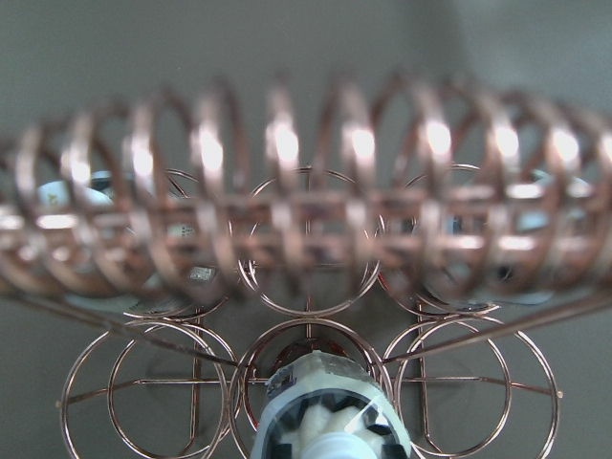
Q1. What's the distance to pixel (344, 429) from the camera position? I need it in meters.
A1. 0.182 m

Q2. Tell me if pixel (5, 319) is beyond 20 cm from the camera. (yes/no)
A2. yes

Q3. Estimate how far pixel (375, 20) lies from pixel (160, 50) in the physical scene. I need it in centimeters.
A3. 20.0 cm

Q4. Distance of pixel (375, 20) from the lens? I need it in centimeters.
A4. 41.4 cm

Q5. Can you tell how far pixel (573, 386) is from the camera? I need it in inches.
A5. 13.6 in

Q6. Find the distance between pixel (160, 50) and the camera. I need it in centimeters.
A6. 40.6 cm

